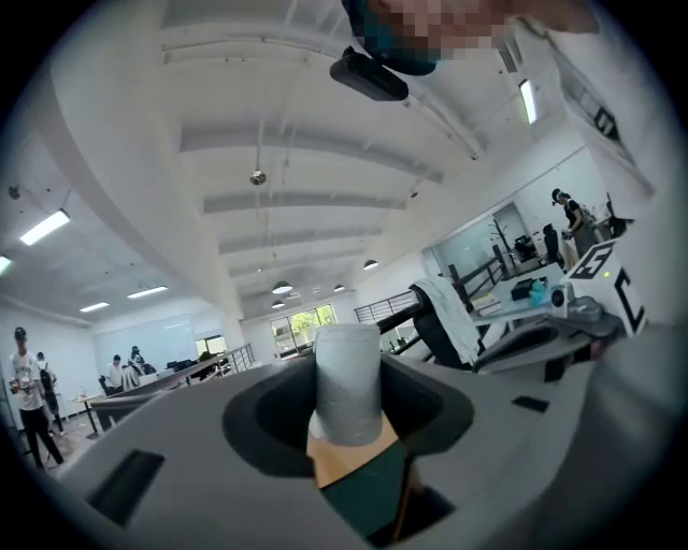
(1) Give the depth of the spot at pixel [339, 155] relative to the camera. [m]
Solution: Maybe 2.370 meters.
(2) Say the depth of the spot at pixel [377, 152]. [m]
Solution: About 2.758 meters from the camera.
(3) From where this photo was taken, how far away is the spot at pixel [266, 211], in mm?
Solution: It's about 3251 millimeters away.
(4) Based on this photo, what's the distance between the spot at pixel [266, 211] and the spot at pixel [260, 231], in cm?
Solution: Roughly 78.3 centimeters in a straight line.
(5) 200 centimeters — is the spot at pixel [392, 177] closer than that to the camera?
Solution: no
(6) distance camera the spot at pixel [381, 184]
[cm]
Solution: Its depth is about 373.8 centimeters.
